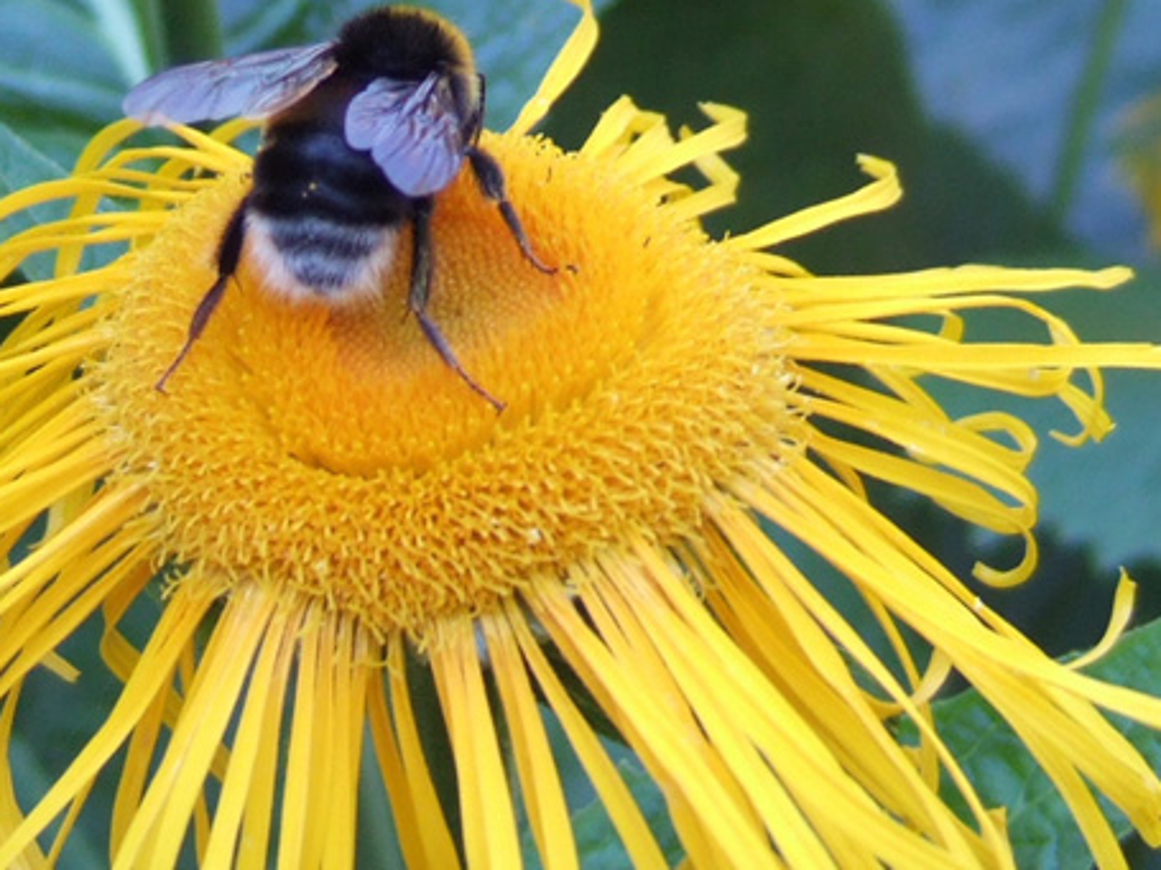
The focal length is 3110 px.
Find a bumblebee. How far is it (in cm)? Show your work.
Position in the image: (343, 159)
Endpoints: (128, 113), (480, 128)
Apparent span = sqrt((480 - 128)^2 + (128 - 113)^2) = 352 px
True span ≈ 1.8 cm
Distance from the camera = focal length * true span / apparent span = 3110 * 1.8 / 352 = 15.9 cm
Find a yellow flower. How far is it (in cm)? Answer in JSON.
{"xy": [447, 634], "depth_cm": 14.9}
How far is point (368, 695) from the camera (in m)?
0.151
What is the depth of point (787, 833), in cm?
13.8
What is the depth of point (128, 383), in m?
0.159
